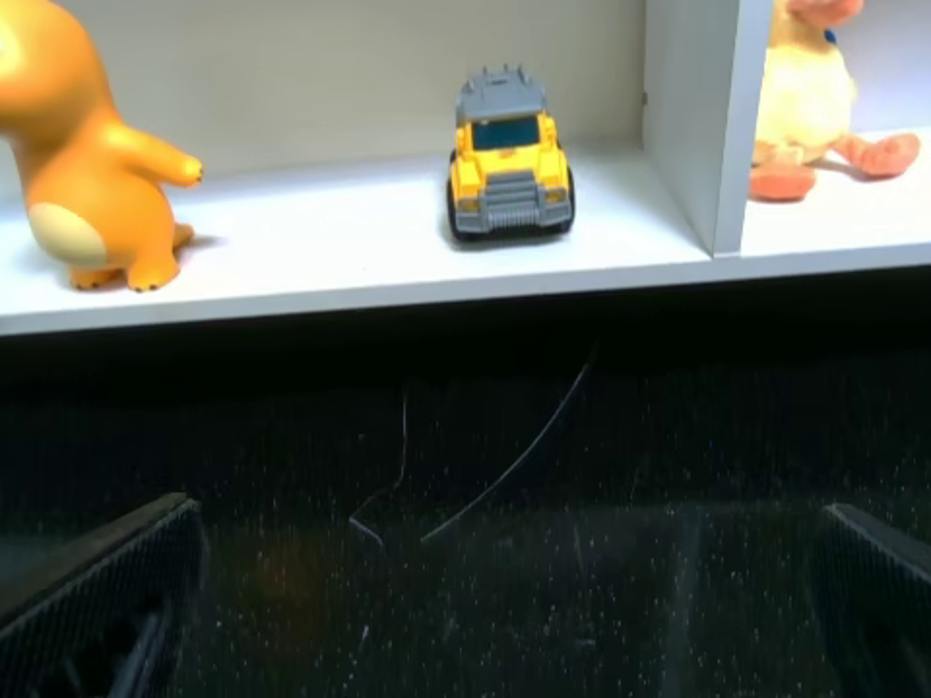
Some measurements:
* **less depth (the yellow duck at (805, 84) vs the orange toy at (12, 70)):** The orange toy
